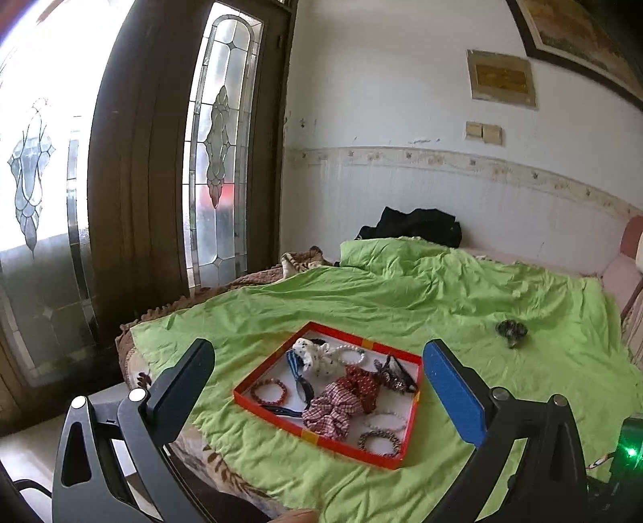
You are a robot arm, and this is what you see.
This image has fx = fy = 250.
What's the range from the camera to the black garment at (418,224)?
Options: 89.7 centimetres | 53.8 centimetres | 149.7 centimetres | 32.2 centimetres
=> 89.7 centimetres
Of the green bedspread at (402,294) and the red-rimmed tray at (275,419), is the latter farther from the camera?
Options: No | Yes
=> No
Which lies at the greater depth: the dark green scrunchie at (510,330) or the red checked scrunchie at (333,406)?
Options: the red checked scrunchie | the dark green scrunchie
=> the dark green scrunchie
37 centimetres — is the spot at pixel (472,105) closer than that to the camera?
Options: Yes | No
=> No
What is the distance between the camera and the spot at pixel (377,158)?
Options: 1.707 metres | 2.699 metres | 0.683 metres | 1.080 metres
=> 1.080 metres
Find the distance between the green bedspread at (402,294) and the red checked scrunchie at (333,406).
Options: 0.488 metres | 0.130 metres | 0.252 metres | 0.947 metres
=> 0.488 metres
